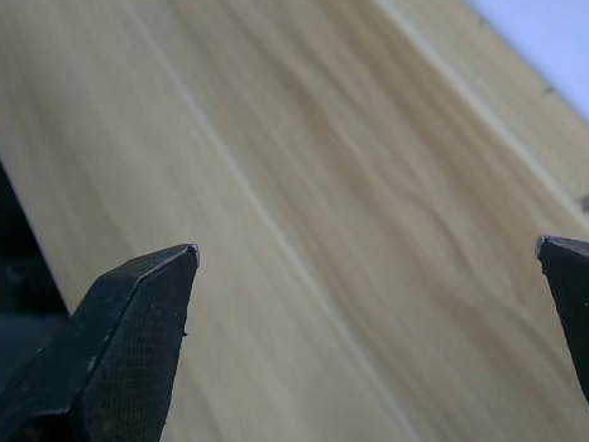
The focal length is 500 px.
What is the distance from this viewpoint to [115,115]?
10.43 inches

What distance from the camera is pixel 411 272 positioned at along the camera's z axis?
0.238 metres

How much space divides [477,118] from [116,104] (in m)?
0.199

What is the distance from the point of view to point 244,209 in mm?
247

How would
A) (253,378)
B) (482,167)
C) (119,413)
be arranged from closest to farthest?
(119,413) → (253,378) → (482,167)

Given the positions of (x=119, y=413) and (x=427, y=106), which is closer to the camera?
(x=119, y=413)

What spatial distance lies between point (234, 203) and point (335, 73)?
0.326 ft

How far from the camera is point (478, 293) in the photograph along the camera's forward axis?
23.6 centimetres

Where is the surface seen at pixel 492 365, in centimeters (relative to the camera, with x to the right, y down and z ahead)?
(9.0, 6.6, 22.2)

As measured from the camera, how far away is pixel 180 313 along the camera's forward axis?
93mm

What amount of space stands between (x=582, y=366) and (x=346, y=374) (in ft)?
0.466

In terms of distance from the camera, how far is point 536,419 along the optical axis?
214mm

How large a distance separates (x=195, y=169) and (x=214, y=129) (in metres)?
0.026

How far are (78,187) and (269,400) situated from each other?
0.136 metres

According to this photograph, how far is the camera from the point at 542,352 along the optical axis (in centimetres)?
22.5

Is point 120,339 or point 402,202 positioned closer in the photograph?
point 120,339

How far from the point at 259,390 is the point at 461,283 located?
107 millimetres

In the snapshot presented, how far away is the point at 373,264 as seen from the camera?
0.239 m

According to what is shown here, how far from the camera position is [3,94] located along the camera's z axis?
267mm

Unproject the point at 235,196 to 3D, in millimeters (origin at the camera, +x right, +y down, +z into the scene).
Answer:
(-29, -12, 250)

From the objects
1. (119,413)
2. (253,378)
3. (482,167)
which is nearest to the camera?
(119,413)

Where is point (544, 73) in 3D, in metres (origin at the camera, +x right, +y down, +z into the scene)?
(0.155, -0.091, 0.294)
